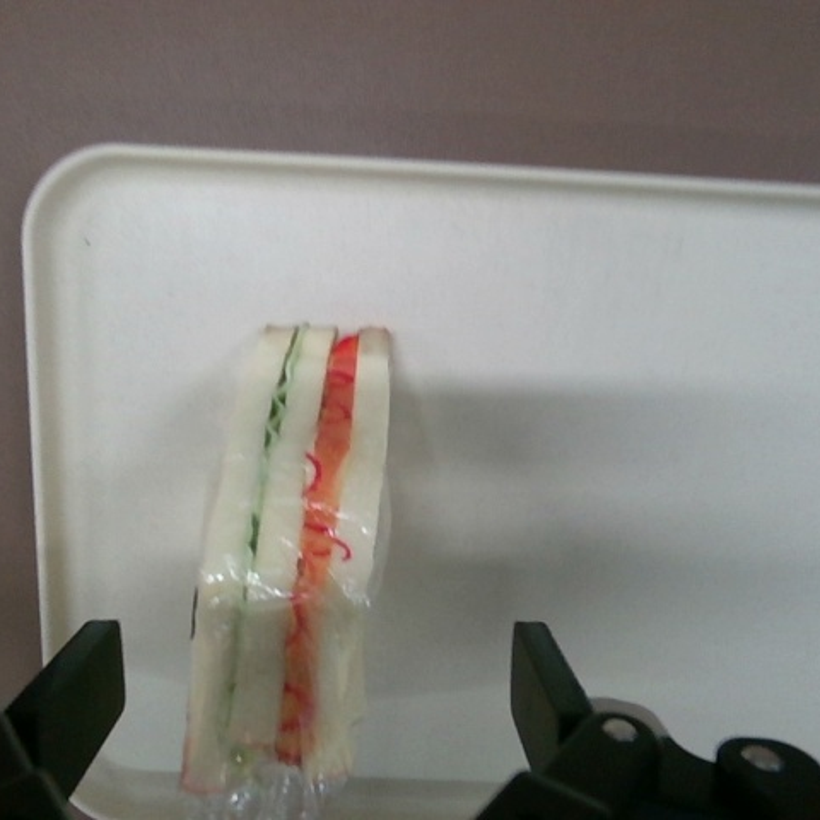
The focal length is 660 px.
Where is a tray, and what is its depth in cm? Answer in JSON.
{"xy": [588, 427], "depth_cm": 25.0}
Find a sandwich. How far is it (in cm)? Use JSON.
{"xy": [291, 549], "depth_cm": 18.1}
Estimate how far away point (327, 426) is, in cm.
21.0
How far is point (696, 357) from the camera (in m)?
0.245
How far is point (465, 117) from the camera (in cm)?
22.9
